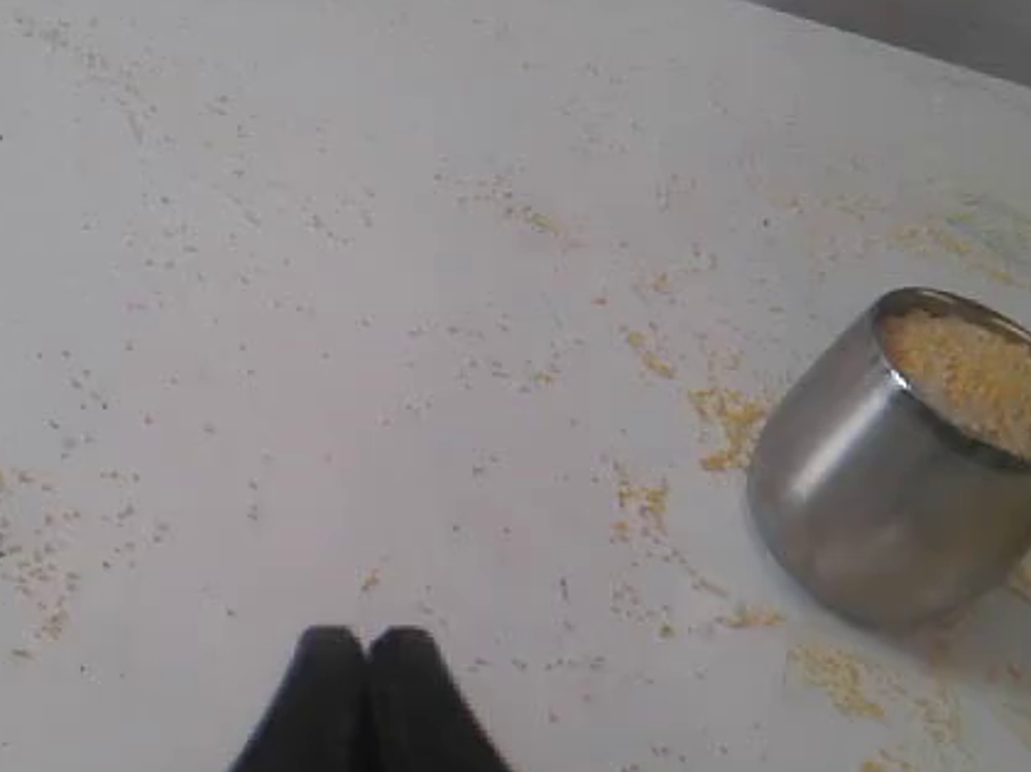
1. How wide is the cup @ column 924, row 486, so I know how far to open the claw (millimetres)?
90 mm
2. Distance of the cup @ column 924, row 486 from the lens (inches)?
12.0 in
